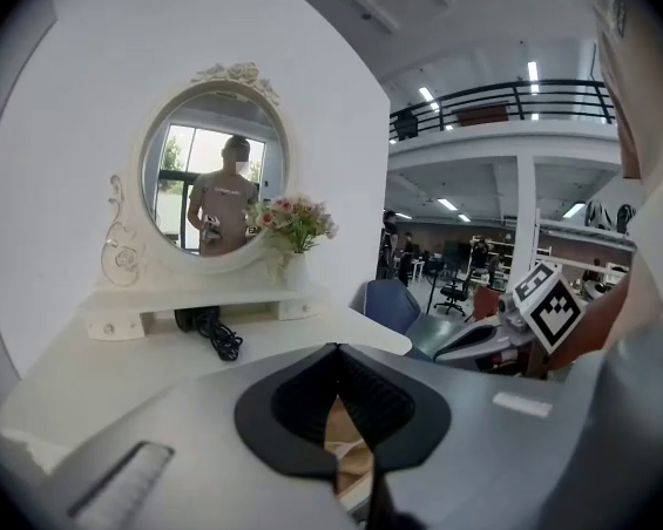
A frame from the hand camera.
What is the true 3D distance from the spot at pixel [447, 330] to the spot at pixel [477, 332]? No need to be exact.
Estimated: 2.6m.
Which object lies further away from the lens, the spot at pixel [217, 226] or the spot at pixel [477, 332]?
The spot at pixel [217, 226], by depth.
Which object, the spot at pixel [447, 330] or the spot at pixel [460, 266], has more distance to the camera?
Farther: the spot at pixel [460, 266]
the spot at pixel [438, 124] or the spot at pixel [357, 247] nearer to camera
The spot at pixel [357, 247] is closer to the camera.
